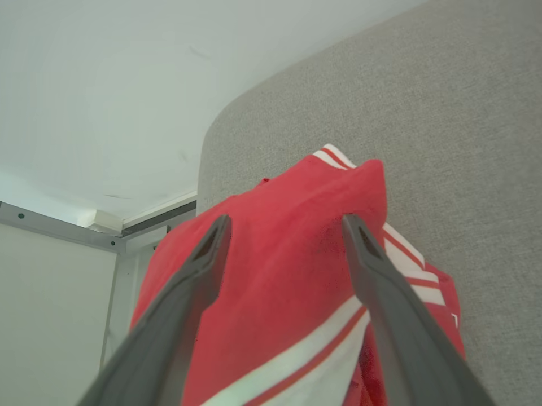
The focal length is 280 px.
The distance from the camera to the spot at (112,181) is 68 centimeters.
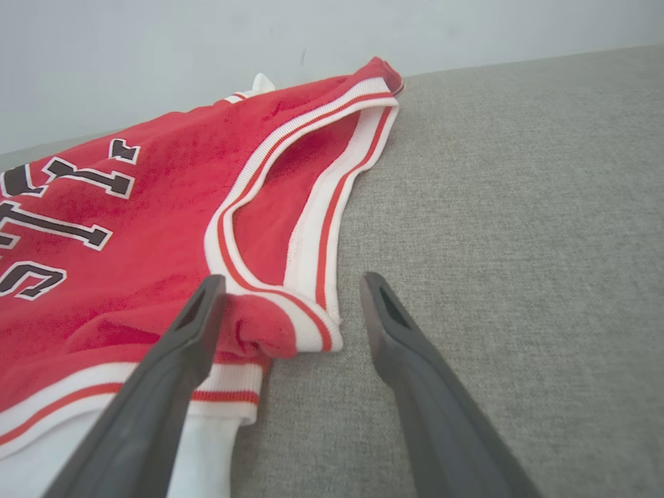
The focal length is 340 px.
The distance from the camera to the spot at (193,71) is 48 centimeters.
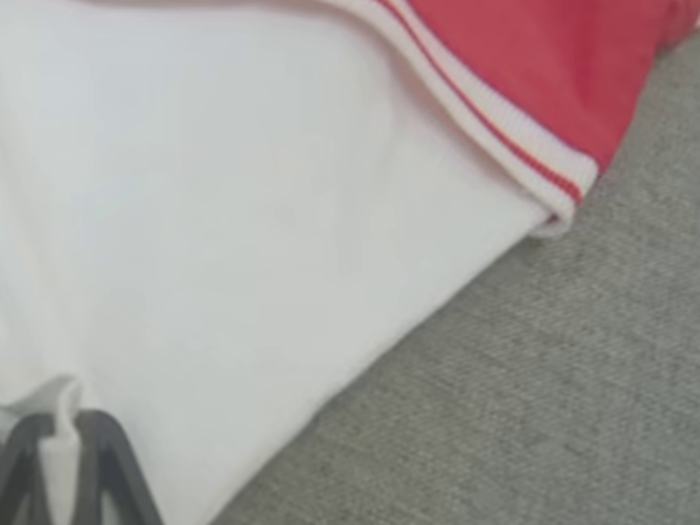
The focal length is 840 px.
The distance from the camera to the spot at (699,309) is 17 centimeters.
